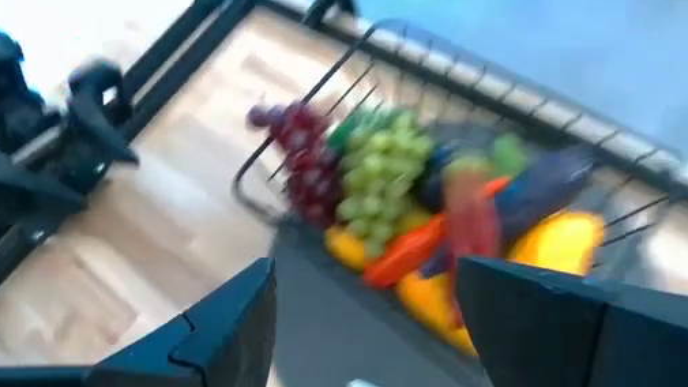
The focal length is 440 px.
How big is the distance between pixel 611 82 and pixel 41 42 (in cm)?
156.3

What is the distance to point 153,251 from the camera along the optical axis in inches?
20.08

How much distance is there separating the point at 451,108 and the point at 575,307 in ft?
1.566

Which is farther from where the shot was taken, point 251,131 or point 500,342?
point 251,131

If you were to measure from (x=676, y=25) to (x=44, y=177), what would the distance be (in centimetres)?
187.2

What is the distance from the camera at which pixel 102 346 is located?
47.1 cm

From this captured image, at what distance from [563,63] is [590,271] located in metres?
1.307

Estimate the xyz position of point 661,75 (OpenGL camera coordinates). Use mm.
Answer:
(1019, 378, -1442)

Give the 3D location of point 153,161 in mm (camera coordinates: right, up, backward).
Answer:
(-248, 42, -565)

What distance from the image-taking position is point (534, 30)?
158.3cm

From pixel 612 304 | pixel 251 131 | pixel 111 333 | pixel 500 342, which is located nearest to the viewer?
pixel 612 304

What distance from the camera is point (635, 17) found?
154.9 centimetres

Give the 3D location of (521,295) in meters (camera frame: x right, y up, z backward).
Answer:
(0.031, -0.018, -0.079)

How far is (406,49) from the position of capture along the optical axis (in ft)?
1.818

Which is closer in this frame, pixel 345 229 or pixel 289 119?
pixel 289 119

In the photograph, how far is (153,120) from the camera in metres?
0.593

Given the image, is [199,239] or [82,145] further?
[199,239]

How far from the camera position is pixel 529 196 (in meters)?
0.347

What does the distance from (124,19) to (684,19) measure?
5.680 ft

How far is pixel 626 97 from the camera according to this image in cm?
143.0

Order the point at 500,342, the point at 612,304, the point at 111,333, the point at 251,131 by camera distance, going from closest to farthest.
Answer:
the point at 612,304 < the point at 500,342 < the point at 111,333 < the point at 251,131

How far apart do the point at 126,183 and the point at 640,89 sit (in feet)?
5.061

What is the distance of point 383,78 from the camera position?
0.558m
